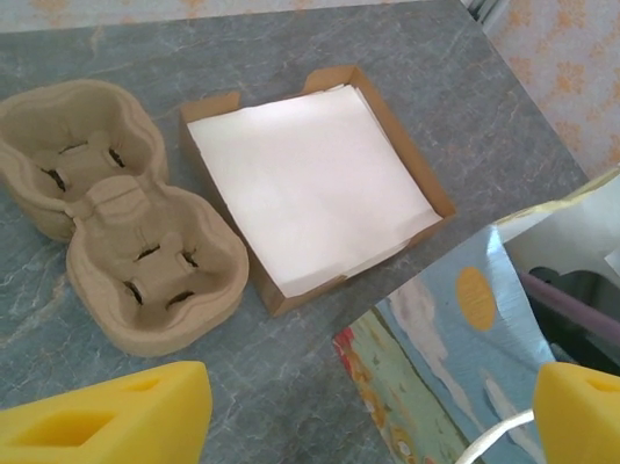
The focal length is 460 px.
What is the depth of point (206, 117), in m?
0.45
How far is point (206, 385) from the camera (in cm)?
9.3
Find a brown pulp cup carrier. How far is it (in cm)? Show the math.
Location: (158, 265)
Edge pixels: (37, 89), (203, 333)
Apparent span = √((203 − 37)² + (333 − 89)²) = 295 px
Physical span ≈ 21.7 cm
Distance from the camera = focal length × physical span / apparent span = 460 × 21.7 / 295 = 33.8 cm
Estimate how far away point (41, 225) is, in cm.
32.5
